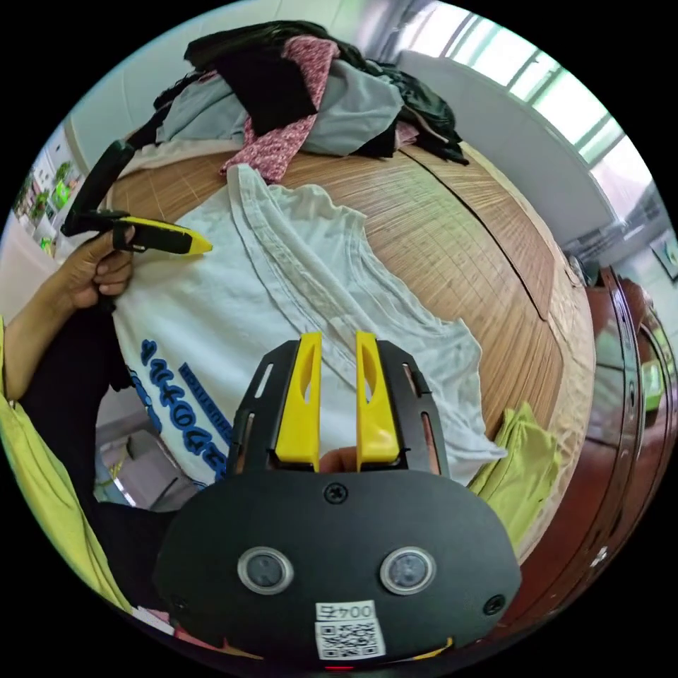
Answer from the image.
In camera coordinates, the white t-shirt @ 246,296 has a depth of 23.0 centimeters.
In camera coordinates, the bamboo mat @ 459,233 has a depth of 36.3 centimeters.
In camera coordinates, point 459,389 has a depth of 26.1 centimeters.
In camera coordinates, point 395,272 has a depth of 29.7 centimeters.
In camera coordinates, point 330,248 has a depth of 27.1 centimeters.
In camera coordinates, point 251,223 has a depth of 24.9 centimeters.
